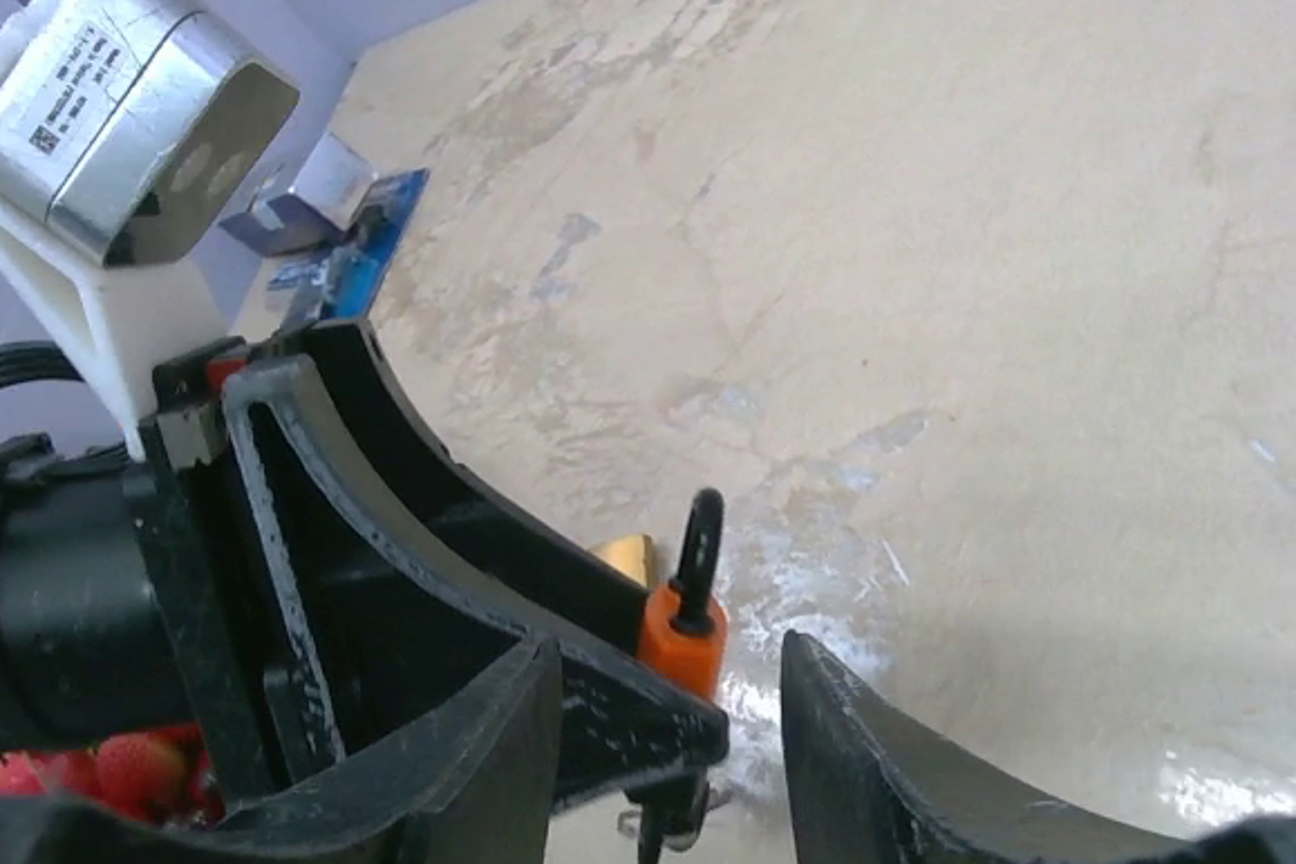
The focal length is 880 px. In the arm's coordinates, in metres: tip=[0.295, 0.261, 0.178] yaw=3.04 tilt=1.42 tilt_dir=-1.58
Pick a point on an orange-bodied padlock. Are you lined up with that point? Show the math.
Orange-bodied padlock: at (683, 625)
Spot straight below the gripper: (960, 826)
Error right in the picture: about -0.021 m
Error up in the picture: about 0.025 m
Picture right, in the arm's axes = (cos(yaw), sin(yaw)) = (cos(3.04), sin(3.04)) = (-0.995, 0.101)
Picture up, in the arm's axes = (-sin(yaw), cos(yaw)) = (-0.101, -0.995)
Move = error right * picture right + error up * picture up = -0.021 * (-0.995, 0.101) + 0.025 * (-0.101, -0.995) = (0.018, -0.027) m
New position = tip + move = (0.295, 0.261) + (0.018, -0.027) = (0.313, 0.234) m
Length of the move = sqrt(0.018^2 + (-0.027)^2) = 0.032 m
Lined up (within 0.02 m)? 0.032 >= 0.02, so no
